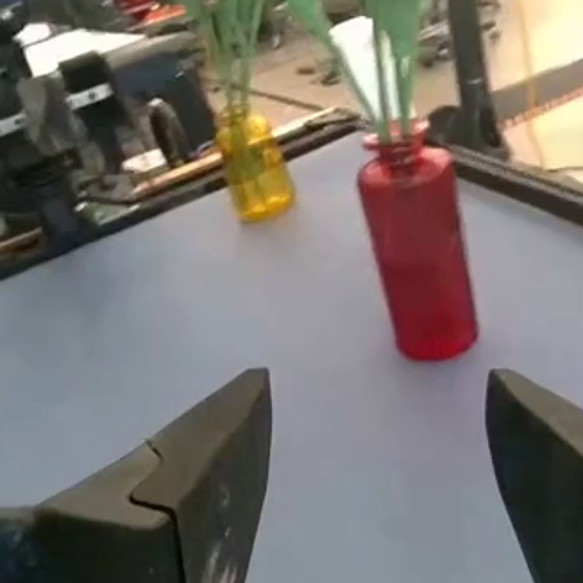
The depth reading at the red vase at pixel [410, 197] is 0.29 m.
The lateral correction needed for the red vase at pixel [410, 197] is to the right.
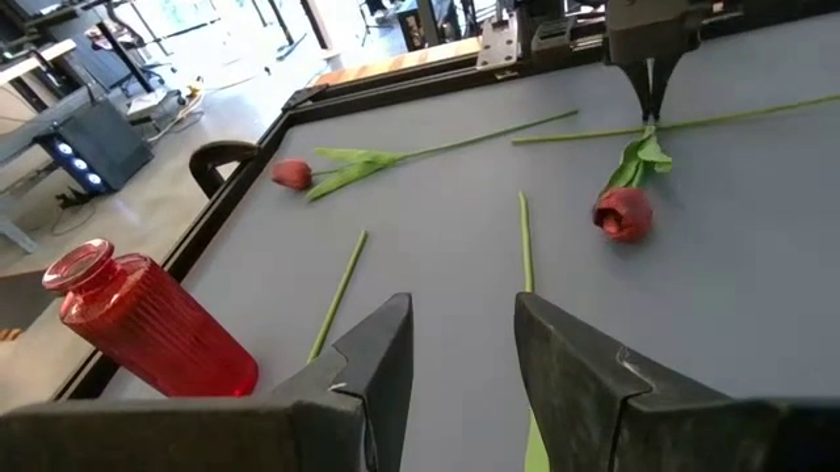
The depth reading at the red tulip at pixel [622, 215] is 0.28 m.
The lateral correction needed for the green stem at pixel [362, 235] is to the left.
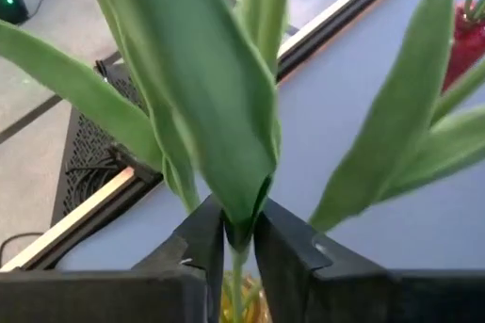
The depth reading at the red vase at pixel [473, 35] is 0.26 m.
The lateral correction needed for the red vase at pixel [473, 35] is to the right.
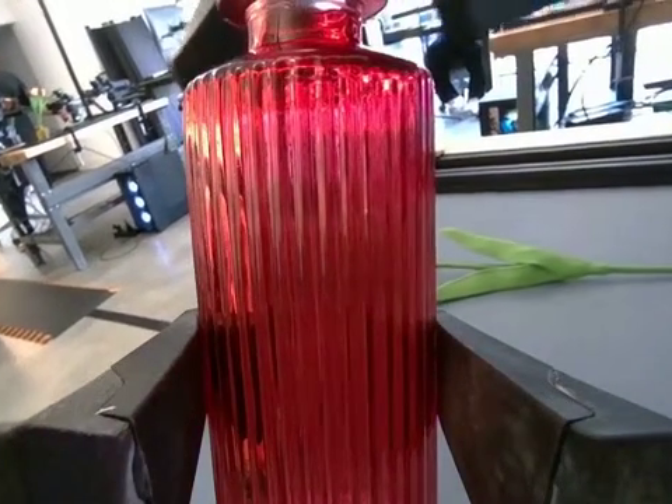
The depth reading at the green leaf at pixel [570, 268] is 0.29 m.
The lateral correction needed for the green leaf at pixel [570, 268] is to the right.
